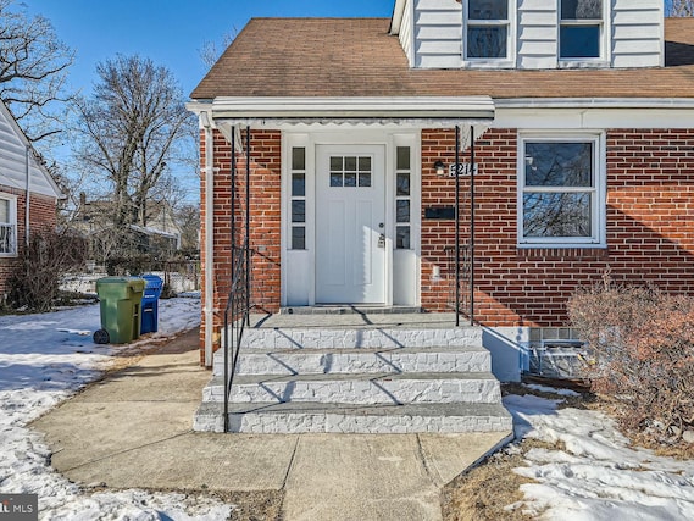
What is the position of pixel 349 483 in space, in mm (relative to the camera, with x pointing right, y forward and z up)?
(16, 3305, -1491)

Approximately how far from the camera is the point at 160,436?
4076 millimetres

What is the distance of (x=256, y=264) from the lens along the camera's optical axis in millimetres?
6056

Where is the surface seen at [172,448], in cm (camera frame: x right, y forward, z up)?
(-135, 382, -145)

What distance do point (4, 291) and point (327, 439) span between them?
11.2 meters

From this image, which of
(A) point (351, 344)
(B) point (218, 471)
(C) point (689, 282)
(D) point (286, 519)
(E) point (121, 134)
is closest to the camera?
(D) point (286, 519)

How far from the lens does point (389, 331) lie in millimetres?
5038

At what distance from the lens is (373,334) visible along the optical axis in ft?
16.4

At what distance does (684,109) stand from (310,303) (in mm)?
4930

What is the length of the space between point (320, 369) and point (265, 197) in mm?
2358

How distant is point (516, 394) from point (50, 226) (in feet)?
43.9

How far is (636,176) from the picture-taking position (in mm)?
5943

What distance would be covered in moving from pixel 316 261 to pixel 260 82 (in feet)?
7.59

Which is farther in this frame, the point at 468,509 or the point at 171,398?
the point at 171,398

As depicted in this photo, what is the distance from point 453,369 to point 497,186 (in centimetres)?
244

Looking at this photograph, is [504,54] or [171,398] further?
[504,54]

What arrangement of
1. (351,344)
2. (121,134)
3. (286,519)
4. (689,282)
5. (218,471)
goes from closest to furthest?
(286,519)
(218,471)
(351,344)
(689,282)
(121,134)

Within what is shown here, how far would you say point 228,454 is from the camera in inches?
147

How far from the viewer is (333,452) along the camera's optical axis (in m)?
3.81

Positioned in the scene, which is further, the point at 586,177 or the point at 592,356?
the point at 586,177

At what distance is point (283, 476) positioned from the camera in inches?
134

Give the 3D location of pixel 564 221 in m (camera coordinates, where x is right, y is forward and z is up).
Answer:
(2.68, 6.13, 0.48)

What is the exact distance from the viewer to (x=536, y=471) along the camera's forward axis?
132 inches
